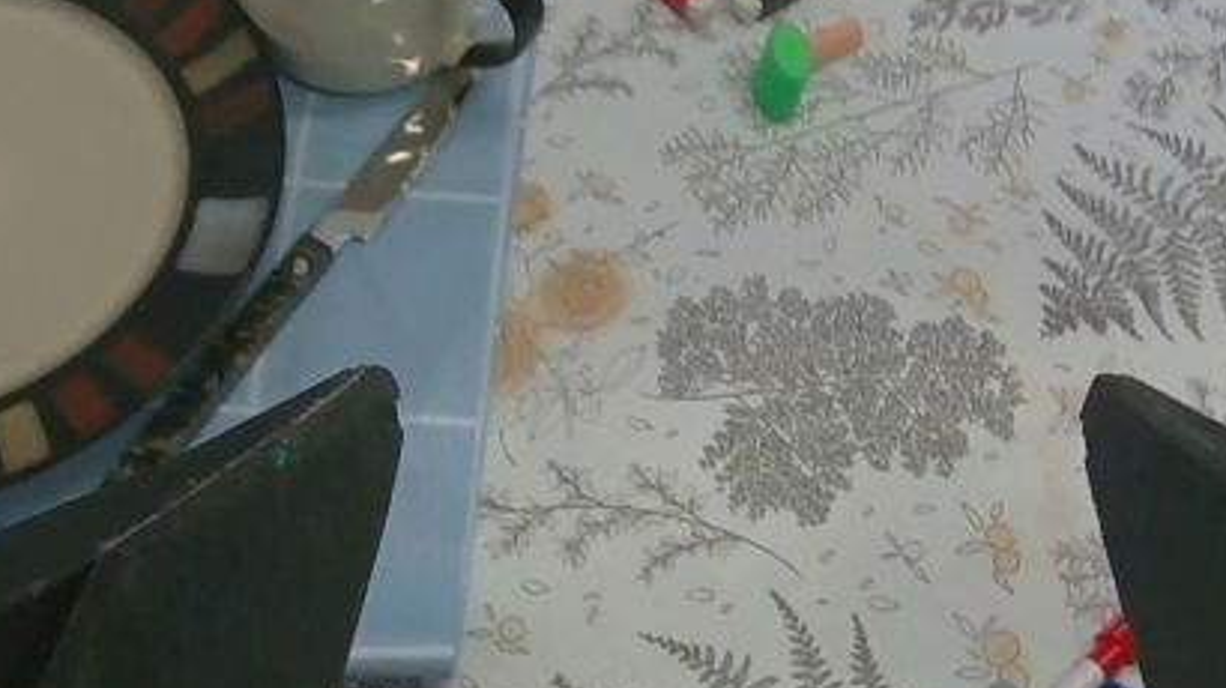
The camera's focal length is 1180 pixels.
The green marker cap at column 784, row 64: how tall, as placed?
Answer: 3.0 cm.
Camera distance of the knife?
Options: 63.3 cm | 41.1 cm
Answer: 41.1 cm
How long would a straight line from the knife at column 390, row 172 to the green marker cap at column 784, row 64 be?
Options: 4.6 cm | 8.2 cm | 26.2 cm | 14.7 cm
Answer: 14.7 cm
